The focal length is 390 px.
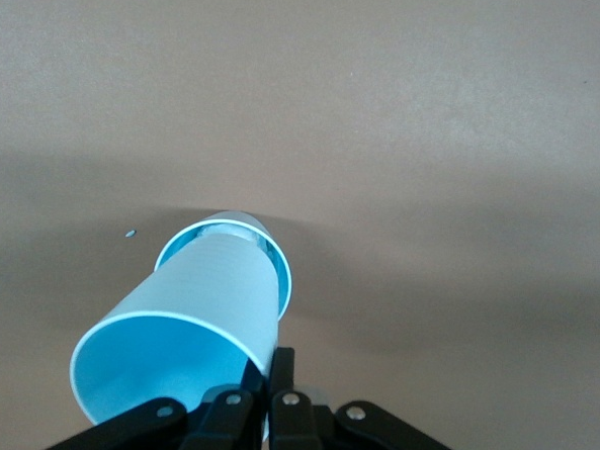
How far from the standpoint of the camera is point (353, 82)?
28.0cm

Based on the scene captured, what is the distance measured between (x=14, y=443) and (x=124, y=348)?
0.907 ft

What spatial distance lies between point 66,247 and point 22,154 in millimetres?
70

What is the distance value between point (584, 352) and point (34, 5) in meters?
0.508

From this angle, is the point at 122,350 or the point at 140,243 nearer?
the point at 122,350

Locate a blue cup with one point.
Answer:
(187, 328)

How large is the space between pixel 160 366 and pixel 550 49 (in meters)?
0.330

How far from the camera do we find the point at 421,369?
33.9cm

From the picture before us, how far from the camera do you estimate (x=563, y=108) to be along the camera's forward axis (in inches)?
11.76

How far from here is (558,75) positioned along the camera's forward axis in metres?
0.293

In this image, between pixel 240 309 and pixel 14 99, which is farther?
pixel 14 99

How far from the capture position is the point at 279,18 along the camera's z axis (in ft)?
0.872

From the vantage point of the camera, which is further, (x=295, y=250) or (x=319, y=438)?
(x=295, y=250)

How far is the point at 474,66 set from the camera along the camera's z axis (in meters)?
0.285

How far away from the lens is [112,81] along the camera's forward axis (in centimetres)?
26.5

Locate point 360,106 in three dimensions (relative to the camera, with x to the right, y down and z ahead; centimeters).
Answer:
(4.3, -8.5, 28.4)

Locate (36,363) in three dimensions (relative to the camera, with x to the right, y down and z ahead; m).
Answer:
(-0.209, 0.110, 0.304)

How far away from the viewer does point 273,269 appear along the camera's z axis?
0.644 feet
